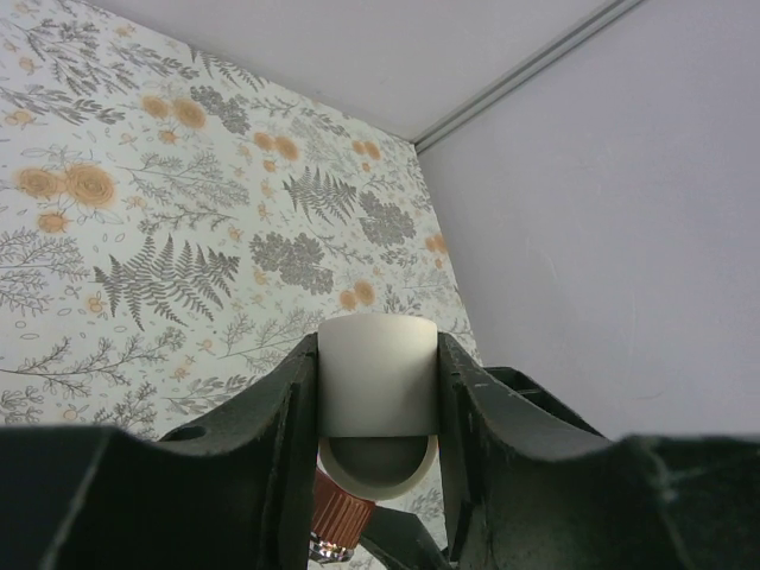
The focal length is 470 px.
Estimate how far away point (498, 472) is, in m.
0.066
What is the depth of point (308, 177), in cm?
68.6
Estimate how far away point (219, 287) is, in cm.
50.7
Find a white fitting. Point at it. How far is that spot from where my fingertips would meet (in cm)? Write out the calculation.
Where the fingertips would meet: pixel (380, 347), depth ≈ 14.9 cm
White fitting: pixel (378, 359), depth ≈ 12.3 cm
Forward = object depth - fingertip depth = 12.3 - 14.9 = -2.6 cm
Right of the fingertips ≈ 0.0 cm
Down from the fingertips ≈ 0.0 cm
Distance = √(forward² + right² + down²) = √((-2.6)² + 0.0² + 0.0²) = 2.6 cm
